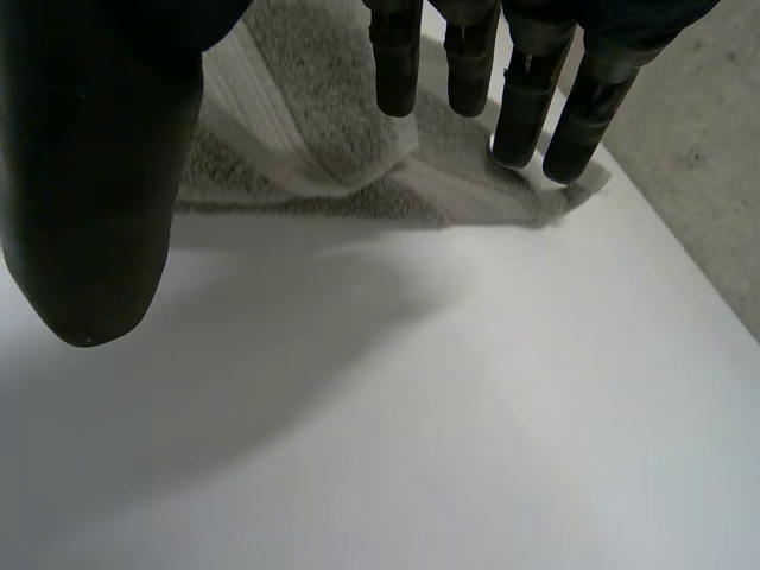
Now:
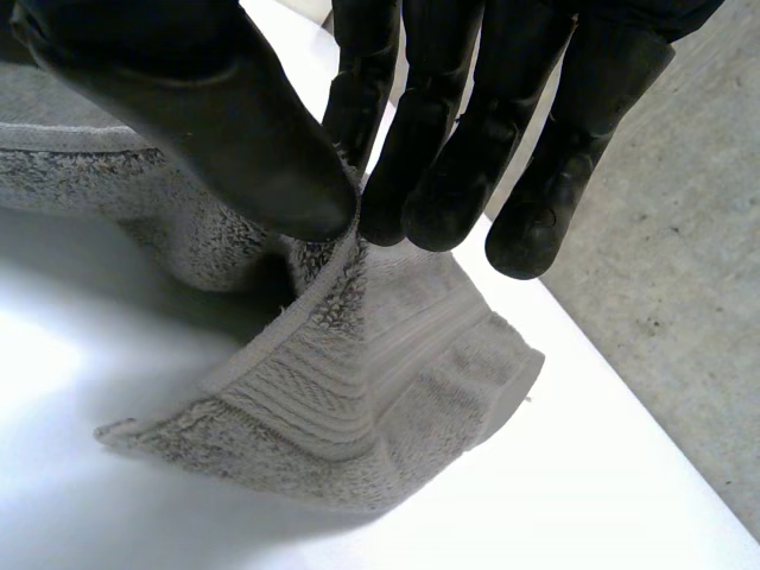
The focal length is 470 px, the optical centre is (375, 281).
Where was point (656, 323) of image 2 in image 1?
[696, 156]
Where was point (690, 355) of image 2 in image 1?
[726, 185]
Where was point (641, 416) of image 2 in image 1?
[672, 243]
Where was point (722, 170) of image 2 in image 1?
out of view
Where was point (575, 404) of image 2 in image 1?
[616, 223]
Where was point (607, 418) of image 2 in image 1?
[642, 238]
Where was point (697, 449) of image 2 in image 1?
[719, 271]
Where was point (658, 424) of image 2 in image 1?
[686, 252]
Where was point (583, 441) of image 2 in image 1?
[622, 250]
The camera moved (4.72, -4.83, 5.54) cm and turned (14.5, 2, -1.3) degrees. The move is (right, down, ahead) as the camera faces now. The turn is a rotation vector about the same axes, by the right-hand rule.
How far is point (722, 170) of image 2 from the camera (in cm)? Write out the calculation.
Match in image 1: out of view, so can't triangulate
Estimated depth ≈ 53.3 cm
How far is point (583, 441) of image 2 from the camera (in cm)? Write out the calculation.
Match in image 1: (622, 250)
Lens distortion: small
With the camera's turn undone = (622, 250) rotated by (-14.5, -2, 1.3) degrees = (605, 375)
Shift in y = 375 - 441 = -66 px
Pixels from centre = 375 - 281 = 94 px
Depth = (focal length × move down - pixels from centre × move ahead) / shift = (470 × (-4.83) - 94 × 5.54) / (-66) = (-2270.1 - 520.76) / (-66) = -2790.86 / (-66) = 42.3 cm
